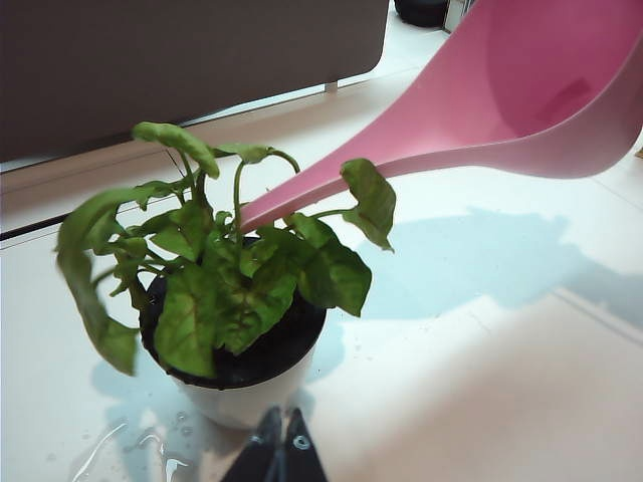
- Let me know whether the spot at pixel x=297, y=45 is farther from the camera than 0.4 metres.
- yes
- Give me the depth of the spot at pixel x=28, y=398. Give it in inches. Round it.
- 16 inches
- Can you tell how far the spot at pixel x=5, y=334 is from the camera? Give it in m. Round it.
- 0.45 metres
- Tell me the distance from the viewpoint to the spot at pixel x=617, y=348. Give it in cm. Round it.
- 47 centimetres
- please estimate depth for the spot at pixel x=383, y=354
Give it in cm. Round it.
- 45 centimetres
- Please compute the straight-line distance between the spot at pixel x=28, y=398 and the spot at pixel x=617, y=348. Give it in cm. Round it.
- 56 centimetres
